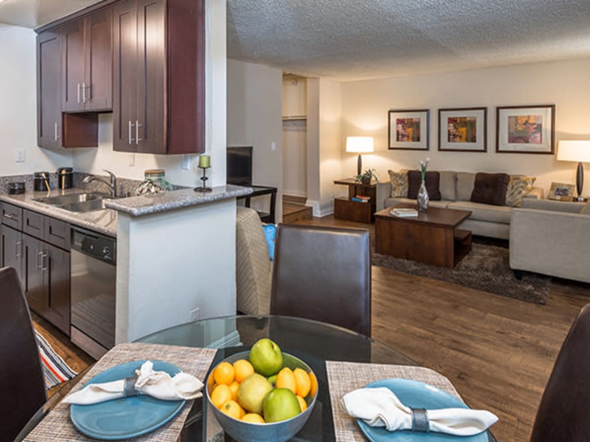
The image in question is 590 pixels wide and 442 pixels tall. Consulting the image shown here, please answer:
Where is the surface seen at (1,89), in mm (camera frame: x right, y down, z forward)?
(-2407, -1078, 3233)

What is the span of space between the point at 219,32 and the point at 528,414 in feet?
9.13

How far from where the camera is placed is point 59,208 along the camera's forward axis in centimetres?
270

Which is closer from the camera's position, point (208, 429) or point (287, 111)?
point (208, 429)

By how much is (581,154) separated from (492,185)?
3.32ft

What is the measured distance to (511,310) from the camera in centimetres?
334

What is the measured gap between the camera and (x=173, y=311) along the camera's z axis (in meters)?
2.25

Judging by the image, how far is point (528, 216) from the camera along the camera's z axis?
3.79 m

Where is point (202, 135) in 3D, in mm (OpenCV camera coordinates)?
(-595, -553, 2569)

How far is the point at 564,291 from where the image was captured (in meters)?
3.76

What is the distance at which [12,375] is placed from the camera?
1138mm

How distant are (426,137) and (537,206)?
7.75 ft

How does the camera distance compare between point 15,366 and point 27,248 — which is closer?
point 15,366

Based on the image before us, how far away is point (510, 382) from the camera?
7.71ft

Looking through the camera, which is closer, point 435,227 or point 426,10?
point 426,10

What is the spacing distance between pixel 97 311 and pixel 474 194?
505 cm

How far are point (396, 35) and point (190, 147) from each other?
8.53 ft

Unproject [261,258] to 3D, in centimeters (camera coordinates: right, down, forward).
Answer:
(-24, 26, 285)

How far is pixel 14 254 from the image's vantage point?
308 cm

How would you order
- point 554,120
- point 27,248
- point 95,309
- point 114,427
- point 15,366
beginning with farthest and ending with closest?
point 554,120, point 27,248, point 95,309, point 15,366, point 114,427

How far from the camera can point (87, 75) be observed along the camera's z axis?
9.50 ft

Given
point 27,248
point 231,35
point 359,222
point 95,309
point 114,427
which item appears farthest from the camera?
point 359,222

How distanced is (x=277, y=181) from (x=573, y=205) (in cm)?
361
